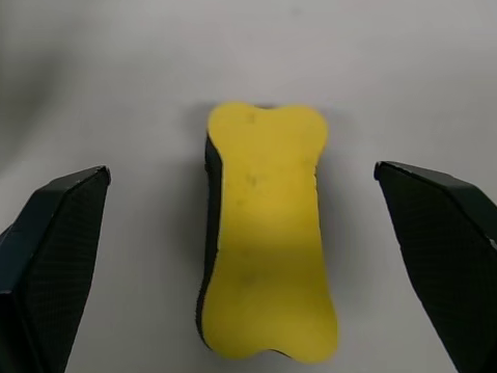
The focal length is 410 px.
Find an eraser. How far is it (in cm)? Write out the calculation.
Pixel: (270, 227)
Endpoints: (266, 350), (276, 107)
Size in pixels = √((276 - 266)² + (350 - 107)²) = 243 px
Physical size ≈ 6.6 cm
Depth = focal length × physical size / size in pixels = 410 × 6.6 / 243 = 11.1 cm
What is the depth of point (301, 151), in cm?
11.8
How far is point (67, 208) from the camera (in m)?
0.076
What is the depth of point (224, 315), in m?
0.102
